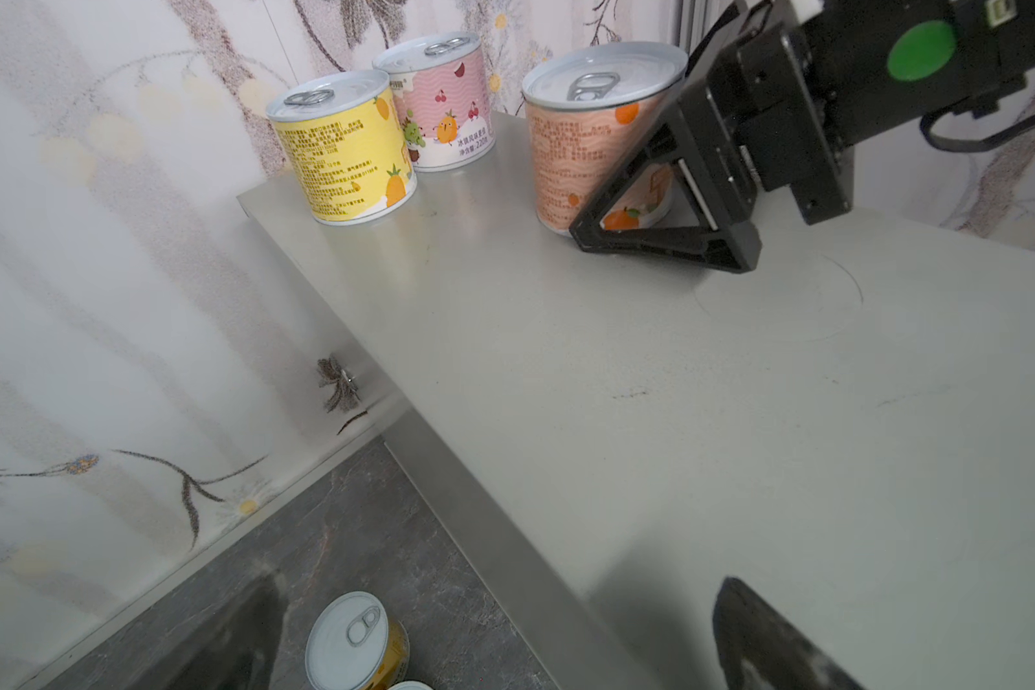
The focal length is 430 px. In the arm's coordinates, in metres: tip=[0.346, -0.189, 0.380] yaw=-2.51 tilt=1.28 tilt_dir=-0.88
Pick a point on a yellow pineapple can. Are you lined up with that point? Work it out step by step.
Yellow pineapple can: at (341, 136)
Going straight down, the gripper lands at: (509, 629)
Offset right in the image ≈ -0.080 m
Offset up in the image ≈ 0.217 m
Image right, in the arm's axes = (cos(yaw), sin(yaw)) = (cos(-2.51), sin(-2.51)) = (-0.807, -0.590)
Image up, in the arm's axes = (-sin(yaw), cos(yaw)) = (0.590, -0.807)
Move = offset right · image right + offset up · image up = -0.080 · (-0.807, -0.590) + 0.217 · (0.590, -0.807) = (0.193, -0.128) m
New position = tip + move = (0.346, -0.189) + (0.193, -0.128) = (0.539, -0.317) m
Length of the move = √(0.193² + (-0.128)²) = 0.232 m
Lined up (within 0.02 m)? 0.232 ≥ 0.02, so no
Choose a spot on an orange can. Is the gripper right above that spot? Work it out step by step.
Orange can: at (595, 93)
Going straight down, the gripper lands at: (509, 629)
Offset right in the image ≈ 0.052 m
Offset up in the image ≈ 0.170 m
Image right, in the arm's axes = (cos(yaw), sin(yaw)) = (cos(-2.51), sin(-2.51)) = (-0.807, -0.590)
Image up, in the arm's axes = (-sin(yaw), cos(yaw)) = (0.590, -0.807)
Move = offset right · image right + offset up · image up = 0.052 · (-0.807, -0.590) + 0.170 · (0.590, -0.807) = (0.058, -0.168) m
New position = tip + move = (0.346, -0.189) + (0.058, -0.168) = (0.404, -0.357) m
Length of the move = √(0.058² + (-0.168)²) = 0.178 m
Lined up (within 0.02 m)? 0.178 ≥ 0.02, so no
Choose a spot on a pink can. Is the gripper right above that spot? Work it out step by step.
Pink can: at (436, 66)
Going straight down, the gripper lands at: (509, 629)
Offset right in the image ≈ -0.028 m
Offset up in the image ≈ 0.270 m
Image right, in the arm's axes = (cos(yaw), sin(yaw)) = (cos(-2.51), sin(-2.51)) = (-0.807, -0.590)
Image up, in the arm's axes = (-sin(yaw), cos(yaw)) = (0.590, -0.807)
Move = offset right · image right + offset up · image up = -0.028 · (-0.807, -0.590) + 0.270 · (0.590, -0.807) = (0.182, -0.201) m
New position = tip + move = (0.346, -0.189) + (0.182, -0.201) = (0.528, -0.390) m
Length of the move = √(0.182² + (-0.201)²) = 0.271 m
Lined up (within 0.02 m)? 0.271 ≥ 0.02, so no
